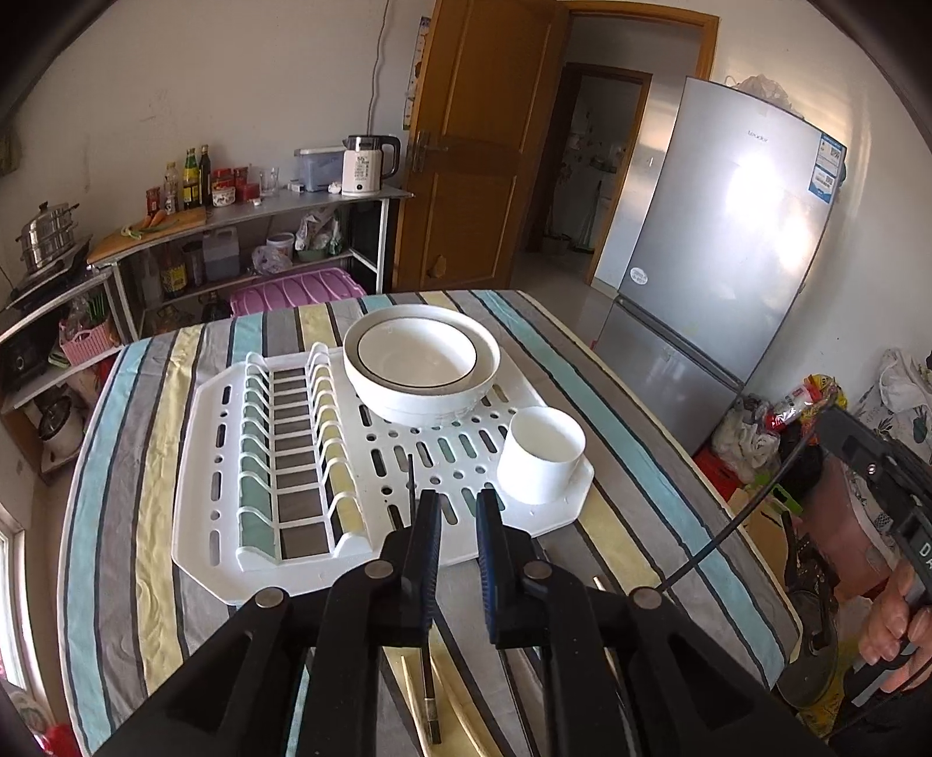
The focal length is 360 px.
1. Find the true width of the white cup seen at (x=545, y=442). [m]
About 0.06 meters, judging by the image.
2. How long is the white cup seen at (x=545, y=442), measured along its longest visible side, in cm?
9 centimeters or so.
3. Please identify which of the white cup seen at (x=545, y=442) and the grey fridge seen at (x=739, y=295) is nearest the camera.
the white cup
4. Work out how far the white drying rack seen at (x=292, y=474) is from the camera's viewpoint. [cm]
The depth is 30 centimeters.
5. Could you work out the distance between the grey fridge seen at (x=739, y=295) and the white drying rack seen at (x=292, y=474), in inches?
I'd say 40 inches.
